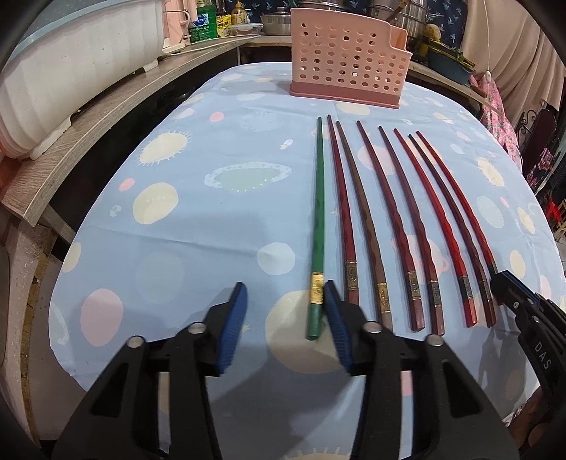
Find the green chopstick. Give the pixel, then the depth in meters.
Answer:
[318, 226], 0.151 meters

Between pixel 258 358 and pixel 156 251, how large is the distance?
10.3 cm

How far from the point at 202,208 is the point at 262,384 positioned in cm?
13.0

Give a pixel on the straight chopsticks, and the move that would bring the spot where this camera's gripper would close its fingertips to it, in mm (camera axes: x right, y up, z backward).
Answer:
(398, 221), offset (89, 41, -21)

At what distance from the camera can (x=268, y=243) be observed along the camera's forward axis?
0.14 metres

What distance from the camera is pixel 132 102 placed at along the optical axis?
0.20m

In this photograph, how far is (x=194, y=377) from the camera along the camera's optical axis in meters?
0.05

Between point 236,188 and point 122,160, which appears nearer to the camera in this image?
point 236,188

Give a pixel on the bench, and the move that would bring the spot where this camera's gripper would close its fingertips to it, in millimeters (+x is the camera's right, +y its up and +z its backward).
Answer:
(212, 226), offset (-52, 37, -22)

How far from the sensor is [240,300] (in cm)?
10.8

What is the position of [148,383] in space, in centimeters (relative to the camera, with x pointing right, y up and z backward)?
(-4.7, -5.3, -5.0)

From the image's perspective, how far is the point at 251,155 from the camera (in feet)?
0.65

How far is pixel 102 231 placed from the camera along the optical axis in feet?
0.49

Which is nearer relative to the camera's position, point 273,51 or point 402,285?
point 402,285

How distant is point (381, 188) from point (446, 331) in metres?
0.13

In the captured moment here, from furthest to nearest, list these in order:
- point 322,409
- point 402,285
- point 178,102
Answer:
point 178,102 → point 402,285 → point 322,409

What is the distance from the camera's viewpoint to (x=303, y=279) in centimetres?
13.1

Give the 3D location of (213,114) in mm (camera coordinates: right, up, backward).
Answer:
(-94, 156, -254)

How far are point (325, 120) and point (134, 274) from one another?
0.840 ft

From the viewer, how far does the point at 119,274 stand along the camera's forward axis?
0.13 metres
